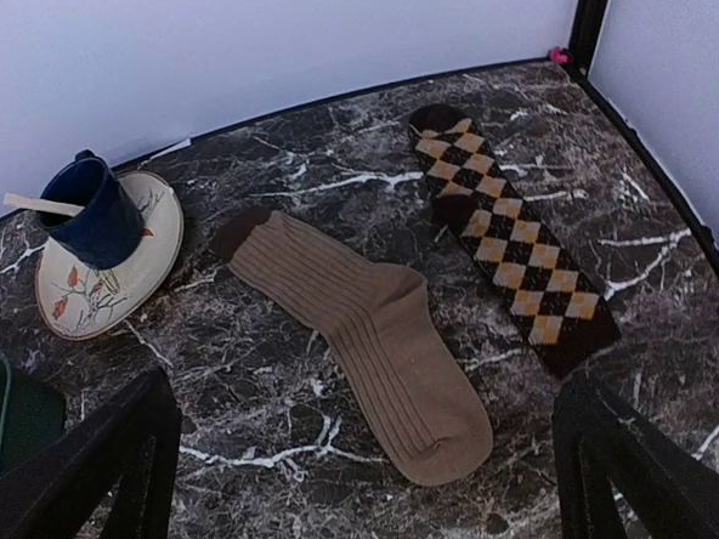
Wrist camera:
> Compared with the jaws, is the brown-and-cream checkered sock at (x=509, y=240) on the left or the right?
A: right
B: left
A
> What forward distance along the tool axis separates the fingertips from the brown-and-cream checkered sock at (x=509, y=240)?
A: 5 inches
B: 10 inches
B
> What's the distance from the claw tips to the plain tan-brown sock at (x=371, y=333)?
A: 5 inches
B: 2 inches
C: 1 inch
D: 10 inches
D
